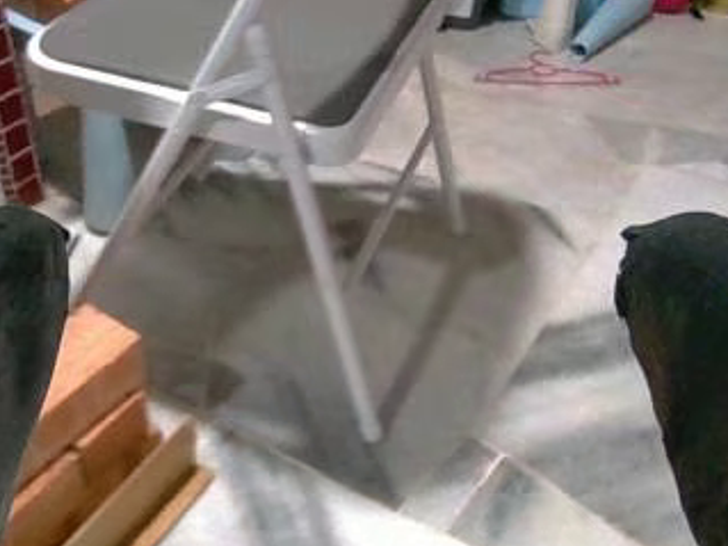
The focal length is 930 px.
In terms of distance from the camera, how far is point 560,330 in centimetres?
122.2

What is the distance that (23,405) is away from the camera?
0.287 feet

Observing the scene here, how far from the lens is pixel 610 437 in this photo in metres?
1.092

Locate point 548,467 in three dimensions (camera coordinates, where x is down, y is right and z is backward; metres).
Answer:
(0.210, 0.198, -1.058)

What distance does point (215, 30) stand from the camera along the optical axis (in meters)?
0.956

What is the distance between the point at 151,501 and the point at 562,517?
430 millimetres

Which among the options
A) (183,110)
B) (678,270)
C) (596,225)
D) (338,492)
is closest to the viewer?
(678,270)

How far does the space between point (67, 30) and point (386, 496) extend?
0.608 metres

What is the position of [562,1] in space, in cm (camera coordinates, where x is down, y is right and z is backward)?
(-51.6, 37.4, -175.7)

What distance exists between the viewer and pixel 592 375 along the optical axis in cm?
116.3

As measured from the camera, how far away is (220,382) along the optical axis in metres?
1.128

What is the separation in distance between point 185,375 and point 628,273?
1.066 meters

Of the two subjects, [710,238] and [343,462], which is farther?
[343,462]

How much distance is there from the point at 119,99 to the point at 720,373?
2.855 ft

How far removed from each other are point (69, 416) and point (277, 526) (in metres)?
0.255

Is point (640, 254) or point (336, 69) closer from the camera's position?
point (640, 254)

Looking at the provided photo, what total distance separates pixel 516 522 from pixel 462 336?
26.9 cm

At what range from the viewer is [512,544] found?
0.984m

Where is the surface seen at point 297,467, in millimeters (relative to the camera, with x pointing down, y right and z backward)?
(212, -76, -1039)

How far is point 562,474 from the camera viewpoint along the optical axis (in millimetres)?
1052

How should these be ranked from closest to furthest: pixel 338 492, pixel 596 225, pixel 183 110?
pixel 183 110 → pixel 338 492 → pixel 596 225

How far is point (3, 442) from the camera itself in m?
0.082

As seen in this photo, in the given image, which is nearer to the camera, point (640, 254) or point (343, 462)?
point (640, 254)
